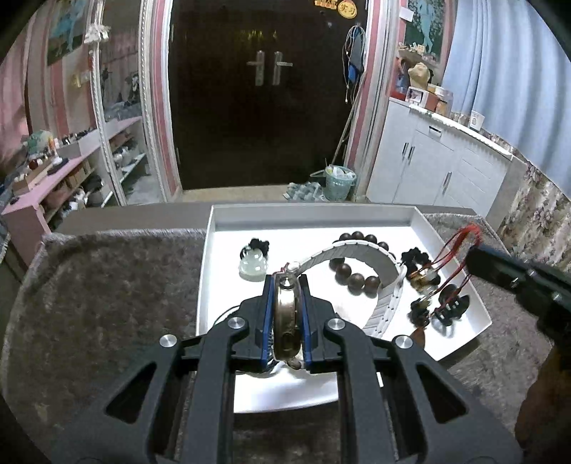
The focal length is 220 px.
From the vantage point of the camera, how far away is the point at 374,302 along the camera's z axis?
22.9cm

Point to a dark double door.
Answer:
(268,89)

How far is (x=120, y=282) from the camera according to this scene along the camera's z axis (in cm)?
20.7

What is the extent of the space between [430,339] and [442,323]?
1.03 inches

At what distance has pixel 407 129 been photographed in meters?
1.146

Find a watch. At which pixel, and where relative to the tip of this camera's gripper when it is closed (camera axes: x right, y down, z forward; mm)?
(286, 321), offset (0, 6, -40)

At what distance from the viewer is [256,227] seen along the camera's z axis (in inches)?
11.90

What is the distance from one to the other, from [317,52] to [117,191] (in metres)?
1.774

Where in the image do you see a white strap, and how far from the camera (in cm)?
(360,252), 12.5 cm

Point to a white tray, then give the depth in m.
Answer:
[306, 223], 0.315 m

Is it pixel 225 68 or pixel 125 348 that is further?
pixel 225 68

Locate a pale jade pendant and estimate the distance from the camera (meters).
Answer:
[253, 266], 0.241 meters

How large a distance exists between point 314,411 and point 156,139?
1.534 metres

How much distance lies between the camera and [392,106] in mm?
1240

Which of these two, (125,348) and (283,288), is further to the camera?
(125,348)

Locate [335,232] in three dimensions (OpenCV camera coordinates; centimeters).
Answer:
(7.2, 0.5, 31.4)

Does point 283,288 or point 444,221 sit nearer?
point 283,288

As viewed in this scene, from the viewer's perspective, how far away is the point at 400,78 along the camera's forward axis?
1110 millimetres

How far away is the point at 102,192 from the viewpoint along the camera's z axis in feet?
3.618

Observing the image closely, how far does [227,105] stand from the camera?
1.397 m

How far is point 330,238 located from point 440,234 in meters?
0.236

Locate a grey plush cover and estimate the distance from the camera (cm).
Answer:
[107,293], 19.2 cm

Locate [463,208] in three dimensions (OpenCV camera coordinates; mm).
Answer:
(480, -53, 451)
